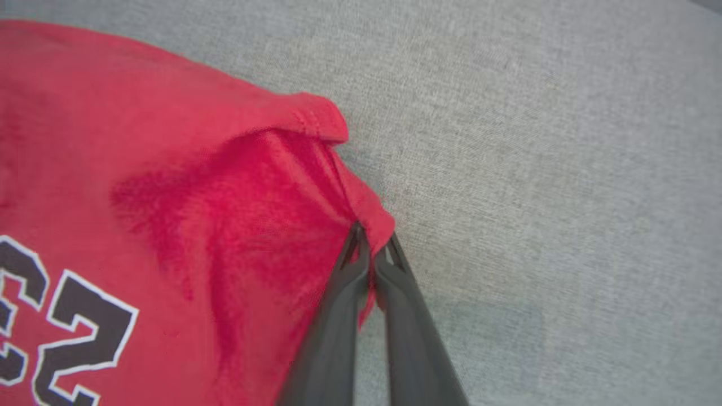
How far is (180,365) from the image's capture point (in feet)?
0.393

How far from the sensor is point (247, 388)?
0.393 feet

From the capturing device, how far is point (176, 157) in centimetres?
11.3

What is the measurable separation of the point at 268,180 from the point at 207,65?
0.063 metres

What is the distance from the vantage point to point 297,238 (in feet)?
0.397

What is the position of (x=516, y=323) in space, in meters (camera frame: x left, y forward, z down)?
(-0.072, 0.126, 0.056)

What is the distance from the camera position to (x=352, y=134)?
126 millimetres

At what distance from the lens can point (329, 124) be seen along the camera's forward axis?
113 millimetres

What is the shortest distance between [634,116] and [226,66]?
0.197 meters

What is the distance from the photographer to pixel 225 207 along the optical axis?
0.399ft

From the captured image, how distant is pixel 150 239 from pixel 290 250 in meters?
0.064

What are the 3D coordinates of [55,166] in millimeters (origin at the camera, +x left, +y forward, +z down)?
(138, 119, -16)

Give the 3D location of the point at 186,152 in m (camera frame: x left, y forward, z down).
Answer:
(0.071, 0.112, -0.020)

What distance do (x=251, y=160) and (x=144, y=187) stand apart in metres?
0.050

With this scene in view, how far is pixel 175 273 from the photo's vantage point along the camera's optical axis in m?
0.122

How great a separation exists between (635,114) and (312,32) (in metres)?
0.161

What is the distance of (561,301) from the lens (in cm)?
12.7

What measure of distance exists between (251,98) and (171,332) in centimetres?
10.9
